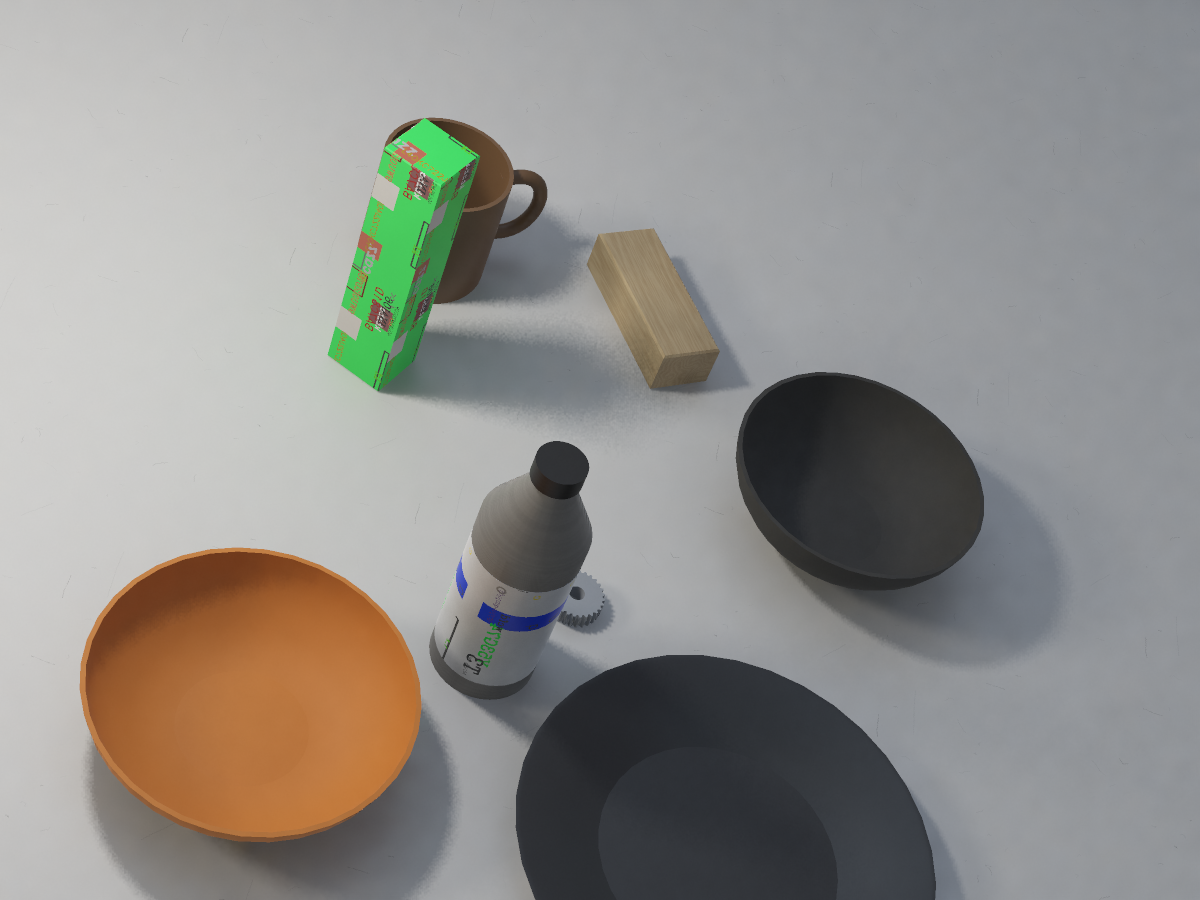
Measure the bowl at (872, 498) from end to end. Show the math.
Actual span: about 16.6 cm
Edge pixels: (764, 390), (944, 570)
Span in pixels = sqrt((944 - 764)^2 + (570 - 390)^2) = 255 px
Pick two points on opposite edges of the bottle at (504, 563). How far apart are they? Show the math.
Actual span: about 6.4 cm
Edge pixels: (464, 548), (570, 589)
Span in pixels = sqrt((570 - 464)^2 + (589 - 548)^2) = 114 px
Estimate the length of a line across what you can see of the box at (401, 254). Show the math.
Actual span: about 5.6 cm
Edge pixels: (359, 241), (443, 268)
Span in pixels = sqrt((443 - 359)^2 + (268 - 241)^2) = 88 px
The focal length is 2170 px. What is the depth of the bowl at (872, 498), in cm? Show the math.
Depth = focal length * actual span / span in pixels = 2170 * 16.6 / 255 = 141.3 cm
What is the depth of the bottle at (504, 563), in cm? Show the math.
Depth = focal length * actual span / span in pixels = 2170 * 6.4 / 114 = 121.8 cm
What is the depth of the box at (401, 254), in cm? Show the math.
Depth = focal length * actual span / span in pixels = 2170 * 5.6 / 88 = 138.1 cm
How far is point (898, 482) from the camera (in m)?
1.471
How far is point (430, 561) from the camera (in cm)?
133.6
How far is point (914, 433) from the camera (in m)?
1.468
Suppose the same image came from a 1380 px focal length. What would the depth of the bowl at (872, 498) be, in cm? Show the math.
Depth = focal length * actual span / span in pixels = 1380 * 16.6 / 255 = 89.8 cm
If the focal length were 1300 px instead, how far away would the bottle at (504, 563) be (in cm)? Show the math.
Depth = focal length * actual span / span in pixels = 1300 * 6.4 / 114 = 73.0 cm
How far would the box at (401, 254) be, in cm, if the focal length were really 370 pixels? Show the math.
Depth = focal length * actual span / span in pixels = 370 * 5.6 / 88 = 23.5 cm
